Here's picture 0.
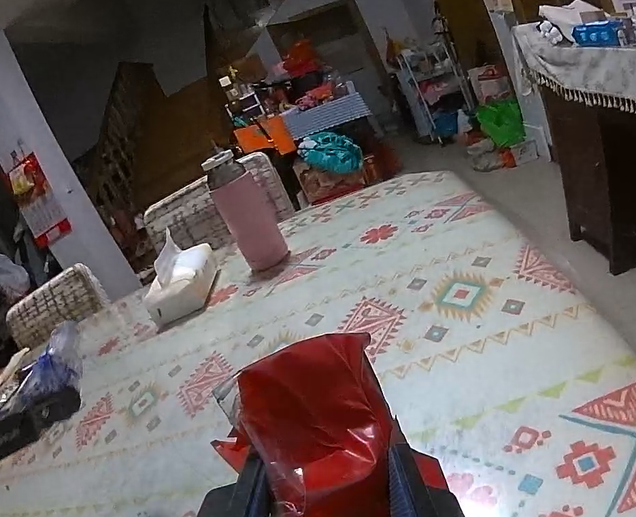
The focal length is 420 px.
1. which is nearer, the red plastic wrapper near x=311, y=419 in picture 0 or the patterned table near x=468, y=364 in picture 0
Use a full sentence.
Of the two, the red plastic wrapper near x=311, y=419 in picture 0 and the patterned table near x=468, y=364 in picture 0, the one nearest the camera is the red plastic wrapper.
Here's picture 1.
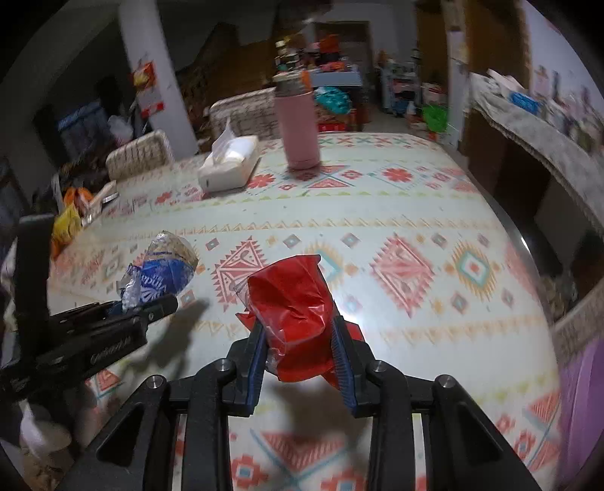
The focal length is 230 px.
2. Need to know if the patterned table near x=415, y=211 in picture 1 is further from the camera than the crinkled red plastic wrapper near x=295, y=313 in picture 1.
yes
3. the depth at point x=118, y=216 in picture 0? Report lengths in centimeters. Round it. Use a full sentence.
The camera sees point x=118, y=216 in picture 0 at a depth of 361 centimeters.
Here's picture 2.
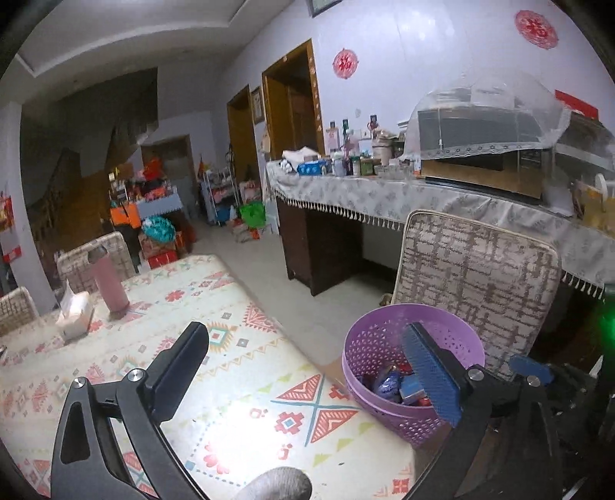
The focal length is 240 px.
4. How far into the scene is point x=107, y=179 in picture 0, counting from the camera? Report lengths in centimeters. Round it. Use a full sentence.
The camera sees point x=107, y=179 in picture 0 at a depth of 366 centimeters.
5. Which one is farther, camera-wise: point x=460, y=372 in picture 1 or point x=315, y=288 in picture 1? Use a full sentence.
Given point x=460, y=372 in picture 1 and point x=315, y=288 in picture 1, the farther one from the lens is point x=460, y=372 in picture 1.
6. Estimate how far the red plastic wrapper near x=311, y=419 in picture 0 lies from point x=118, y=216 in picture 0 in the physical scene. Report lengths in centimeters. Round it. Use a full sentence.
The distance of point x=118, y=216 in picture 0 from the red plastic wrapper near x=311, y=419 in picture 0 is about 399 centimeters.
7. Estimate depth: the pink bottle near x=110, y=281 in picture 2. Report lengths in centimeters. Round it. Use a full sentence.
From where the picture was taken, the pink bottle near x=110, y=281 in picture 2 is about 44 centimeters away.
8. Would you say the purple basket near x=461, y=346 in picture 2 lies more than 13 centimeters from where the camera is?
yes
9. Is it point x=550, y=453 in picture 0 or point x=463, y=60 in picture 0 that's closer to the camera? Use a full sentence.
Comparing how far point x=550, y=453 in picture 0 and point x=463, y=60 in picture 0 are from the camera, the nearer is point x=550, y=453 in picture 0.
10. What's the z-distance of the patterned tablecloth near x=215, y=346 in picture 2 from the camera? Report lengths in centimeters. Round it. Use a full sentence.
The camera is separated from the patterned tablecloth near x=215, y=346 in picture 2 by 36 centimeters.
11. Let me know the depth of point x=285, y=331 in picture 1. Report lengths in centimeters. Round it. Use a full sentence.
From where the picture was taken, point x=285, y=331 in picture 1 is about 10 centimeters away.
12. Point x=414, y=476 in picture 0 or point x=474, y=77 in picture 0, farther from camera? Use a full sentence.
Between point x=414, y=476 in picture 0 and point x=474, y=77 in picture 0, the greater distance from the camera belongs to point x=474, y=77 in picture 0.
